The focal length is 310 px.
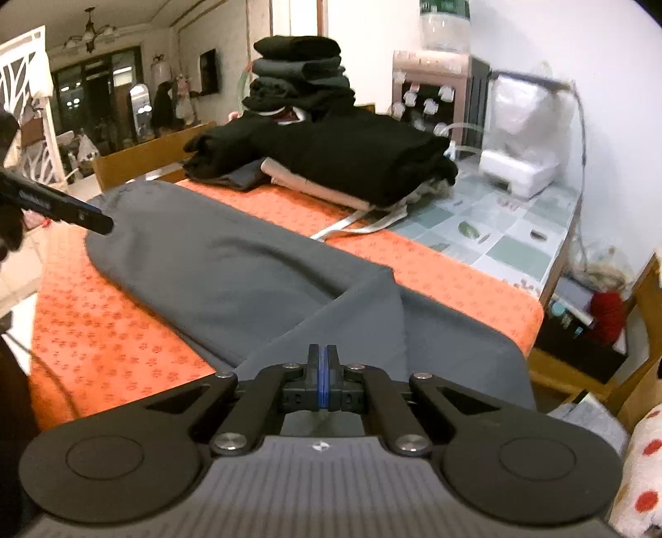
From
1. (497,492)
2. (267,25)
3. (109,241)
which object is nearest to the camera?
(497,492)

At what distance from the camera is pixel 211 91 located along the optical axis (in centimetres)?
347.0

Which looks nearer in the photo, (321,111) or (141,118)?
(321,111)

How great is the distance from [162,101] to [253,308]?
500.3cm

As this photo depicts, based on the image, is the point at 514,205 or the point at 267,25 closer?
the point at 514,205

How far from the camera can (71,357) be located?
0.855 feet

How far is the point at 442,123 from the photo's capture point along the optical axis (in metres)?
0.823

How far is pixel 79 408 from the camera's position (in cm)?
21.2

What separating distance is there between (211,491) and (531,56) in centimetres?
119.6

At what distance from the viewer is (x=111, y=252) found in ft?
1.329

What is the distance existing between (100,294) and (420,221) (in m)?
0.511

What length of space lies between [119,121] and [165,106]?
0.797 m

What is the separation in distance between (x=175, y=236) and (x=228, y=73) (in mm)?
3806

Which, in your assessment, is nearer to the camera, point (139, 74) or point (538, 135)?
point (538, 135)

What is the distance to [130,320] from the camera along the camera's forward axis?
312mm

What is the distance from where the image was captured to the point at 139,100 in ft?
12.027

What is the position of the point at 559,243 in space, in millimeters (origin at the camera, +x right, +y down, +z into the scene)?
(436, -66, 448)

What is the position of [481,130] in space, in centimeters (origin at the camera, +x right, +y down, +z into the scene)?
(52.6, -49.2, 84.8)

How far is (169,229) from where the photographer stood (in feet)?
1.484

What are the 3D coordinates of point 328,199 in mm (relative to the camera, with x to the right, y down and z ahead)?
(9, -137, 523)

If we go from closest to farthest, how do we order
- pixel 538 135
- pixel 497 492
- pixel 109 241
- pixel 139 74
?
pixel 497 492
pixel 109 241
pixel 538 135
pixel 139 74

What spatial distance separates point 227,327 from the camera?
0.288m

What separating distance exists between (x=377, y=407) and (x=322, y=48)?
0.778m
